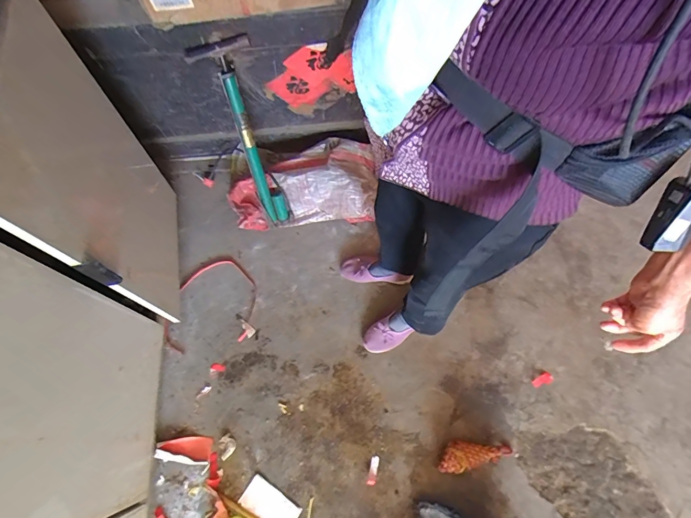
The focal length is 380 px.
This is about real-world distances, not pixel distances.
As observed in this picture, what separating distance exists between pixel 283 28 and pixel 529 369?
1143 mm

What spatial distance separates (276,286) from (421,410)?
57.4 centimetres

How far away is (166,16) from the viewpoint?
82.1 cm

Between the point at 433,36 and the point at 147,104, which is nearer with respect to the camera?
the point at 433,36

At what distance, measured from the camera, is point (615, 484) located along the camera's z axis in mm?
1050

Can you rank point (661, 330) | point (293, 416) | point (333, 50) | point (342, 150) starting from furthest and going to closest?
1. point (342, 150)
2. point (293, 416)
3. point (333, 50)
4. point (661, 330)

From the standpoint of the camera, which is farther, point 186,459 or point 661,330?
point 186,459

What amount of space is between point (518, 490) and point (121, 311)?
1.134m

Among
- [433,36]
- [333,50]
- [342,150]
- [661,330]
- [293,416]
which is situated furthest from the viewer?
[342,150]

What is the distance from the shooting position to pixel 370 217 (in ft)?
4.185

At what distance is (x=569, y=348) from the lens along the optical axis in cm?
117.8

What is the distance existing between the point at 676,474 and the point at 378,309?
0.931 metres

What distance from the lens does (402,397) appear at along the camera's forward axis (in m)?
1.113

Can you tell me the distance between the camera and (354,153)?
4.184 feet

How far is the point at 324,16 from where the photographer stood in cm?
87.7

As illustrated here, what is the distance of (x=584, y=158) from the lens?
0.338 m

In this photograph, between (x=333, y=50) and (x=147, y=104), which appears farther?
(x=147, y=104)

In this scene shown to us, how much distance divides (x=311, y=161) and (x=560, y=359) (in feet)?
3.246

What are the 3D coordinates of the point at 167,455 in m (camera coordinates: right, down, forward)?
(-0.476, 0.526, 1.026)

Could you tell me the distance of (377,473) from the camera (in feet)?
3.381

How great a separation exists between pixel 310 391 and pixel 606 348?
2.978 ft

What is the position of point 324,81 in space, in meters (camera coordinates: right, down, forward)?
(-0.058, -0.497, 1.074)

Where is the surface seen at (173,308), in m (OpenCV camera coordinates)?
(-0.619, 0.177, 1.384)
